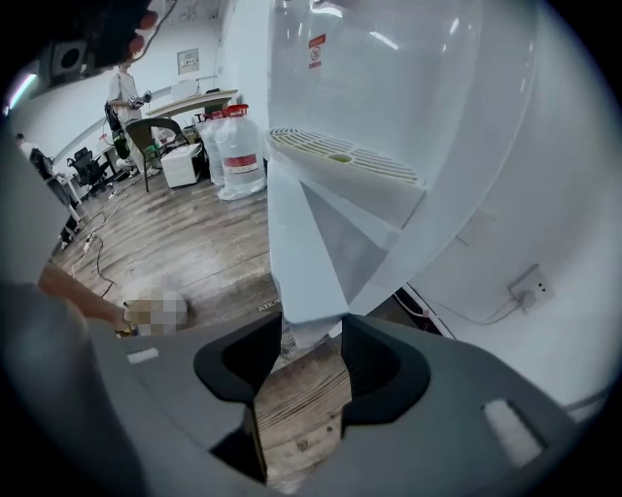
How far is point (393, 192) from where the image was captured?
0.08 meters

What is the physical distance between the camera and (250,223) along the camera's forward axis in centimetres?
66.4

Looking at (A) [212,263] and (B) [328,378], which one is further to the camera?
(A) [212,263]

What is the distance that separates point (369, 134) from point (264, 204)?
0.75 metres

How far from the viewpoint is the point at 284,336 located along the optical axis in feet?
1.13

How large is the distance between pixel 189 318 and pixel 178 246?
0.37 m

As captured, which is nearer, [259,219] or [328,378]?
[328,378]

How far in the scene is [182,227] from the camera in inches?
24.43

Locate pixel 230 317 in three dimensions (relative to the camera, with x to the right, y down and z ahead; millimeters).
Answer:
(-246, 229, 382)

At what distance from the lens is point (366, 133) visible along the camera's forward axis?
4.18 inches

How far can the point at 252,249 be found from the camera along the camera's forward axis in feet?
1.84

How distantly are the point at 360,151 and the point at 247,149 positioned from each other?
2.602ft

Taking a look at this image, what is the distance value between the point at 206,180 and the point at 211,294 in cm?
102.0

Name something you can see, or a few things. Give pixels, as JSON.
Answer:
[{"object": "door", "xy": [305, 243]}, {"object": "wall socket", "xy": [530, 286]}]

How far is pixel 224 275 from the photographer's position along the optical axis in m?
0.48

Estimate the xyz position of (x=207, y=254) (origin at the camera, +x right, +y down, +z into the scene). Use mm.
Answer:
(-429, 51, 527)

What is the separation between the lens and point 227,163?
0.69 m

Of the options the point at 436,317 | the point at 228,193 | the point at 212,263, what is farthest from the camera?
the point at 228,193
